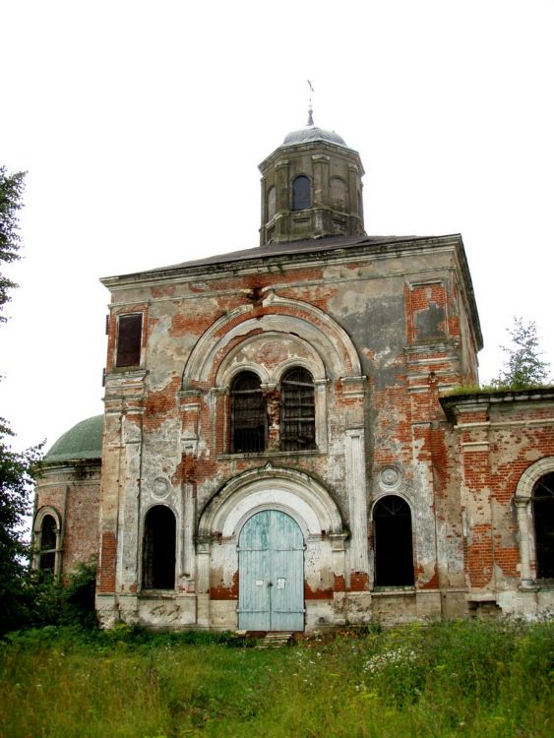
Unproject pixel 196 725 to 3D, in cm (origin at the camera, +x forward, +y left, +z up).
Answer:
(907, 88, -391)

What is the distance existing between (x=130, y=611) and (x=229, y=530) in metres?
2.62

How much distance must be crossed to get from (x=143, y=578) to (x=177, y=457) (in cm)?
256

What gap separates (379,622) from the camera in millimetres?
15086

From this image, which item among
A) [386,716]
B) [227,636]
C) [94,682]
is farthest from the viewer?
[227,636]

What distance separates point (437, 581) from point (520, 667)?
6.08 m

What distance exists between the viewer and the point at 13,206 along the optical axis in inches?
514

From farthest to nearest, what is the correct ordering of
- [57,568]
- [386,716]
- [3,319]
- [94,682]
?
[57,568], [3,319], [94,682], [386,716]

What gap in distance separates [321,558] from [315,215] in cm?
911

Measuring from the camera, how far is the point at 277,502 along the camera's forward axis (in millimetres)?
16500

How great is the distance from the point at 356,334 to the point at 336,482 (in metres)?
3.05

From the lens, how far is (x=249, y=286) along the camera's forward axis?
18.0 metres

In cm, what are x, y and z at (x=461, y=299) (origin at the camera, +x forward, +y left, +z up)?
(1838, -411, 154)

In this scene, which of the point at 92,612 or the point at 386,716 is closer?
the point at 386,716

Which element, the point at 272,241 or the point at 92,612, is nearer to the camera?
the point at 92,612

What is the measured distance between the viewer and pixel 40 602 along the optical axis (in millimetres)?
12727

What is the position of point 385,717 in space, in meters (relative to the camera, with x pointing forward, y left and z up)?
(8.06, -1.05, -3.40)

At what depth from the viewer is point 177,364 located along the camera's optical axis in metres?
17.9

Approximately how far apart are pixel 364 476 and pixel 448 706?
25.2 feet

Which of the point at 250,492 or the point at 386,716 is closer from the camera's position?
the point at 386,716

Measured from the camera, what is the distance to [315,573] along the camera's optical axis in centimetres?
1588

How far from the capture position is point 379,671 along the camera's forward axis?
9.83 metres

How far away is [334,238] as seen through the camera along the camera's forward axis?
20.2m
